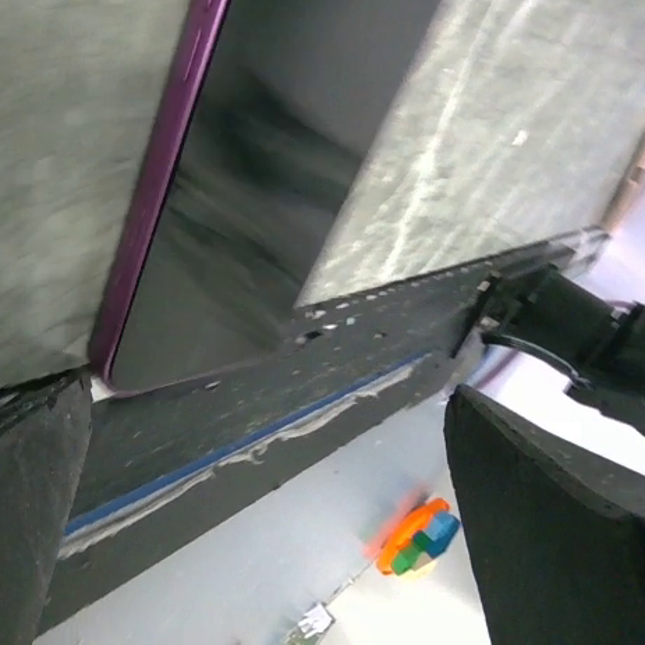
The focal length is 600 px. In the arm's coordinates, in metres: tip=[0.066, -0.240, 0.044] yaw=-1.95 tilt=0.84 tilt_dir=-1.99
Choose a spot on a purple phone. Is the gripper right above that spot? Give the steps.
Purple phone: at (297, 49)
Going straight down, the gripper lands at: (191, 324)
Gap right in the image ≈ 0.042 m
Gap up in the image ≈ 0.060 m
Image right, in the arm's axes = (cos(yaw), sin(yaw)) = (cos(-1.95), sin(-1.95)) = (-0.370, -0.929)
Image up, in the arm's axes = (-sin(yaw), cos(yaw)) = (0.929, -0.370)
Move = gap right · image right + gap up · image up = 0.042 · (-0.370, -0.929) + 0.060 · (0.929, -0.370) = (0.040, -0.061) m
New position = tip + move = (0.066, -0.240) + (0.040, -0.061) = (0.106, -0.301) m
Distance to move = √(0.040² + (-0.061)²) = 0.073 m
Lined up (within 0.02 m)? 0.073 ≥ 0.02, so no
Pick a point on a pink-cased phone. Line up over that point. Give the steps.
Pink-cased phone: at (166, 142)
Going straight down, the gripper lands at: (191, 324)
Gap right in the image ≈ 0.005 m (measured in the arm's xy plane; from this camera angle, the point appears left of the landing spot)
Gap up in the image ≈ 0.054 m
Image right, in the arm's axes = (cos(yaw), sin(yaw)) = (cos(-1.95), sin(-1.95)) = (-0.370, -0.929)
Image up, in the arm's axes = (-sin(yaw), cos(yaw)) = (0.929, -0.370)
Move = gap right · image right + gap up · image up = 0.005 · (-0.370, -0.929) + 0.054 · (0.929, -0.370) = (0.048, -0.025) m
New position = tip + move = (0.066, -0.240) + (0.048, -0.025) = (0.114, -0.265) m
Distance to move = √(0.048² + (-0.025)²) = 0.054 m
Lined up already (within 0.02 m)? 0.054 ≥ 0.02, so no
